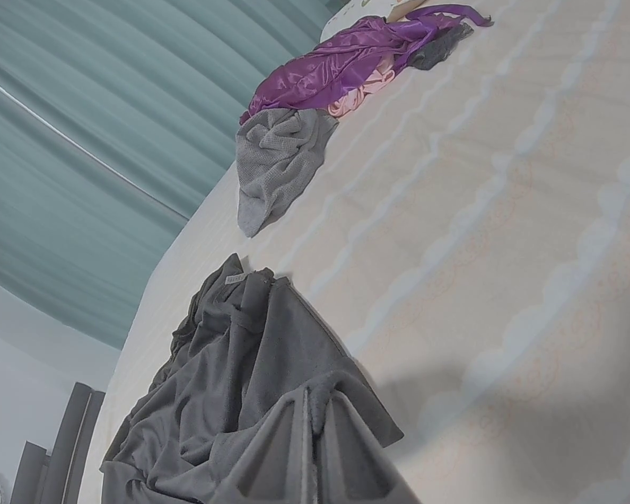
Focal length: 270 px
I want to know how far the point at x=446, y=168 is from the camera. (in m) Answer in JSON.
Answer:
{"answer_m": 0.20}
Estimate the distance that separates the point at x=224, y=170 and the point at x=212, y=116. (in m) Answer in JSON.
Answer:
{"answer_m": 0.33}
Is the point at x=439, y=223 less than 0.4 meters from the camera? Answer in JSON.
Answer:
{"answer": true}
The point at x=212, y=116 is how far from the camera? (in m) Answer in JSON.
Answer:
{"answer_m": 1.40}
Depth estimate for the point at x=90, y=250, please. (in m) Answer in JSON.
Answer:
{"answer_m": 1.64}
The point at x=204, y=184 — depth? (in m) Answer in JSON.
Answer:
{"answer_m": 1.60}
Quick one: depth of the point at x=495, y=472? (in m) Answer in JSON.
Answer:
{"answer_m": 0.08}
